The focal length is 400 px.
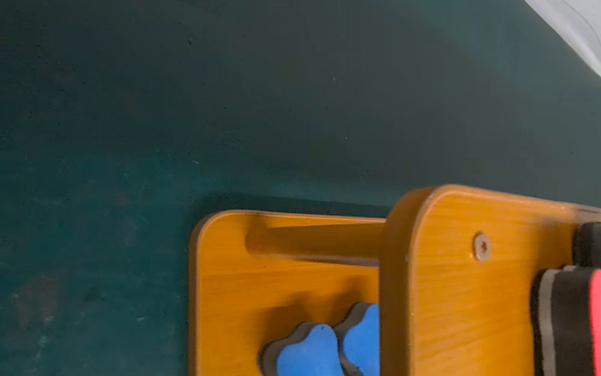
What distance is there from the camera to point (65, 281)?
182 millimetres

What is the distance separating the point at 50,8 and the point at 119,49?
2.4 cm

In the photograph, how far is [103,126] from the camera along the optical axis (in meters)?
0.196

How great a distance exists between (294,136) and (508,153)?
253mm

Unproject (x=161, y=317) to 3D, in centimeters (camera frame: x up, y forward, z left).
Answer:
(-5.6, 19.8, 6.0)

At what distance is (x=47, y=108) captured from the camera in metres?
0.187

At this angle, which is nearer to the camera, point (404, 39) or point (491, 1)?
point (404, 39)

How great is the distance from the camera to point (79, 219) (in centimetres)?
18.7

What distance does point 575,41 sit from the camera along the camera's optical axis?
1.653 ft

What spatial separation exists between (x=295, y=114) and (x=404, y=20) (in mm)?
128

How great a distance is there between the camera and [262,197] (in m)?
0.231

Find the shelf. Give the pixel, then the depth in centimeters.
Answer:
(457, 328), 9.7 centimeters

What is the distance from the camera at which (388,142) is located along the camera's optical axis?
0.944 ft

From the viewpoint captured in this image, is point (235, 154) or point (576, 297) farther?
point (235, 154)

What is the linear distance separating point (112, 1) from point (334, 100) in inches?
4.63

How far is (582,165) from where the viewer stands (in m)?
0.501

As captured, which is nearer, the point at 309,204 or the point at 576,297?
the point at 576,297

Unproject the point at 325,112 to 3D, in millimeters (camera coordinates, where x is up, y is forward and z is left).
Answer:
(42, 260, -18)
